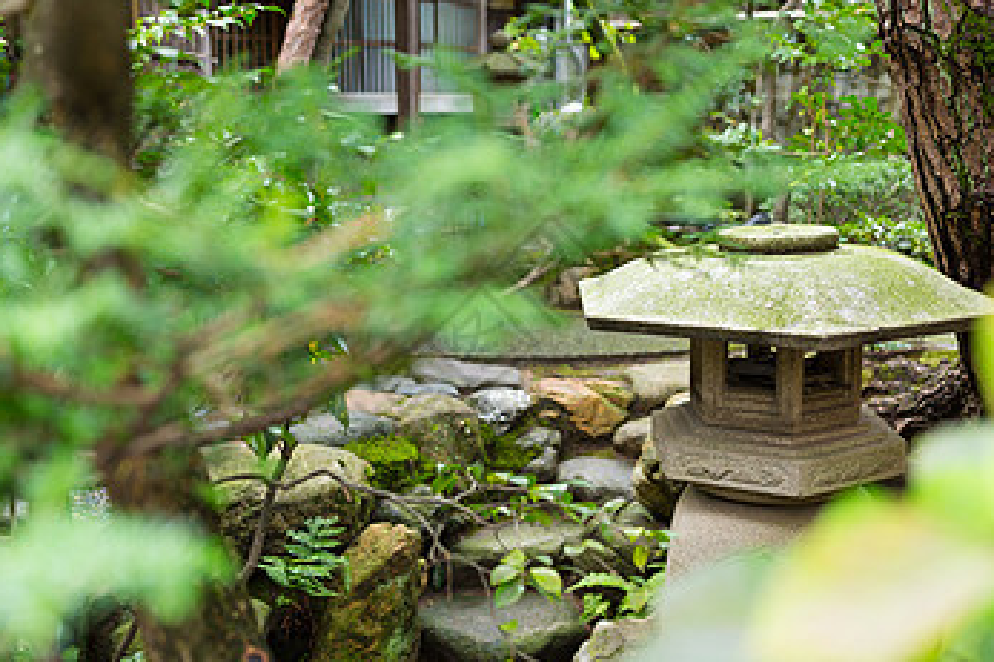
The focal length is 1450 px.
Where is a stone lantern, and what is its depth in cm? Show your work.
Pixel: (774, 371)
Opposite edges: (668, 568), (837, 236)
Apparent size = √((837 − 668)² + (568 − 236)²) = 373 px
Real size ≈ 50.3 cm
Distance = focal length × real size / apparent size = 1450 × 50.3 / 373 = 195.5 cm
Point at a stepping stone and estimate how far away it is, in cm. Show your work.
Pixel: (485, 640)
Opposite edges: (422, 637), (585, 629)
Apparent size = √((585 − 422)² + (637 − 629)²) = 163 px
Real size ≈ 27.6 cm
Distance = focal length × real size / apparent size = 1450 × 27.6 / 163 = 245.5 cm
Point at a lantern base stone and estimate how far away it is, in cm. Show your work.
Pixel: (774, 457)
Opposite edges: (660, 454), (903, 462)
Apparent size = √((903 − 660)² + (462 − 454)²) = 243 px
Real size ≈ 33.5 cm
Distance = focal length × real size / apparent size = 1450 × 33.5 / 243 = 199.9 cm
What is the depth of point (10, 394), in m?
0.819
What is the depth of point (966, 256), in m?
1.939
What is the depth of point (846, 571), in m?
0.708
